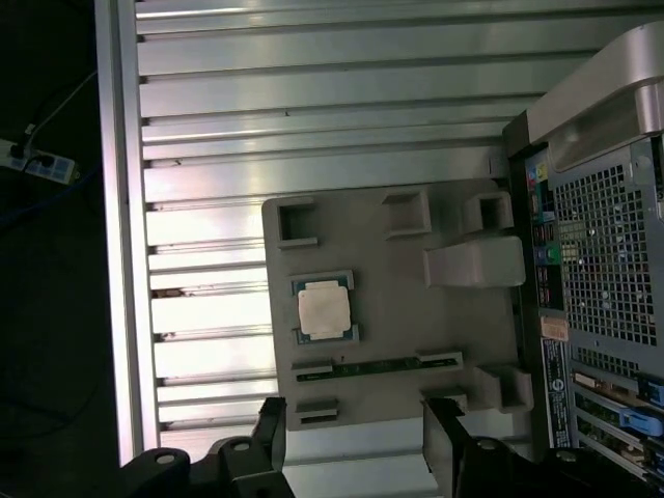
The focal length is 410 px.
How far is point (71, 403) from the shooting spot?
1135 mm

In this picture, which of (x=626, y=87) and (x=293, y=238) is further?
(x=293, y=238)

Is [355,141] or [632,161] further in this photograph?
[355,141]

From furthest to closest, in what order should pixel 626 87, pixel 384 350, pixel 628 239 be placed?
pixel 384 350 > pixel 628 239 > pixel 626 87

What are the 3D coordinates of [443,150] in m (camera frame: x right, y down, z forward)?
(0.105, -0.096, 0.380)

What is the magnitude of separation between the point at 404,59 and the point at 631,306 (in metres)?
0.278

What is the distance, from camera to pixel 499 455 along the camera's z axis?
111 millimetres

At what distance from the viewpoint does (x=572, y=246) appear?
0.307m

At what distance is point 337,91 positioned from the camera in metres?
0.381

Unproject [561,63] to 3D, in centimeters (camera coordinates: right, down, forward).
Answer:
(21.9, -18.1, 38.4)

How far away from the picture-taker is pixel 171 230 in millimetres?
372

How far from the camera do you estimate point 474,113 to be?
0.383m

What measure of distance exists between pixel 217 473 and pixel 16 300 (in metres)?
1.338

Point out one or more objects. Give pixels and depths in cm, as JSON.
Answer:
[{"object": "cpu", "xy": [324, 309], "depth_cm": 35.1}]

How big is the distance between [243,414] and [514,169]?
1.070 ft

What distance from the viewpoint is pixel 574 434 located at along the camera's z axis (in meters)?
0.349

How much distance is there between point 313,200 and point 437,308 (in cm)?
14.6

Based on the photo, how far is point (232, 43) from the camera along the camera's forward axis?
381mm
